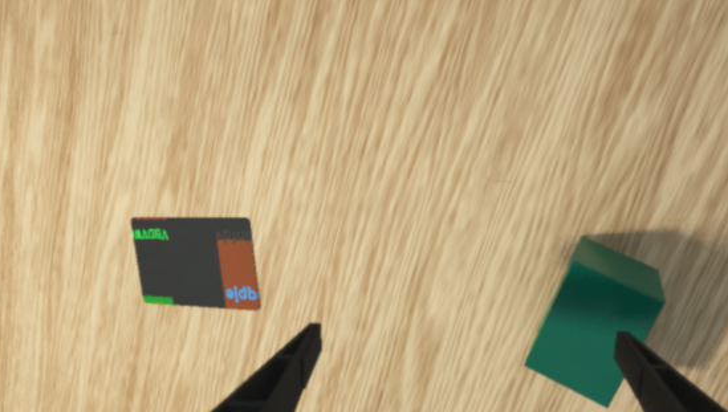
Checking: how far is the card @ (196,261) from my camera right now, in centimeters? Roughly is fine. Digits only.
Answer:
33
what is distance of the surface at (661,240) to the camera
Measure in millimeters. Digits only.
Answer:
209
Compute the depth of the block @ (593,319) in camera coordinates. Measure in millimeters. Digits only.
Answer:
186
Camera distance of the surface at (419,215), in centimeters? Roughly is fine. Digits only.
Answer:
26
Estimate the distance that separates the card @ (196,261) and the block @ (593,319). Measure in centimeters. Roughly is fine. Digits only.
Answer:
23
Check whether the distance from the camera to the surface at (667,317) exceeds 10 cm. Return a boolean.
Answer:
True
